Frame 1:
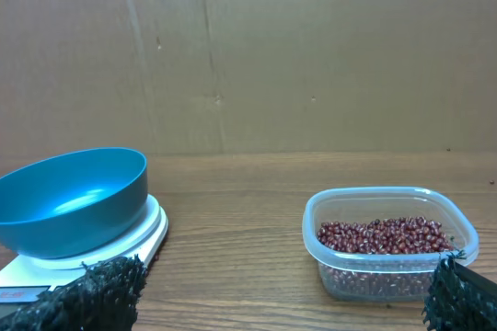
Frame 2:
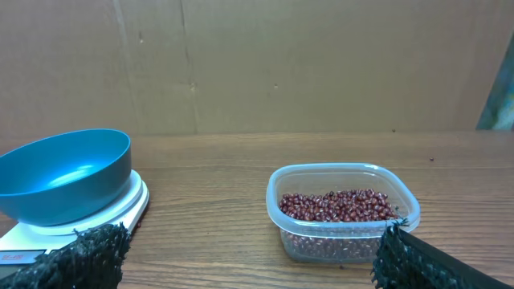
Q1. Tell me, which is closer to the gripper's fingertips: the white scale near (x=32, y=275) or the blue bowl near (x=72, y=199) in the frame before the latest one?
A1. white scale

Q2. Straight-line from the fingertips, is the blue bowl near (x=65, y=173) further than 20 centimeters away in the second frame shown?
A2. yes

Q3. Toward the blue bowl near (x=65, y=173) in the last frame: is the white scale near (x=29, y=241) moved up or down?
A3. up

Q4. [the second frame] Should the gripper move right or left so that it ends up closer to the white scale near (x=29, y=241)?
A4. left

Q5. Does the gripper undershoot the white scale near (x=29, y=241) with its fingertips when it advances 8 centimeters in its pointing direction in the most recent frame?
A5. yes

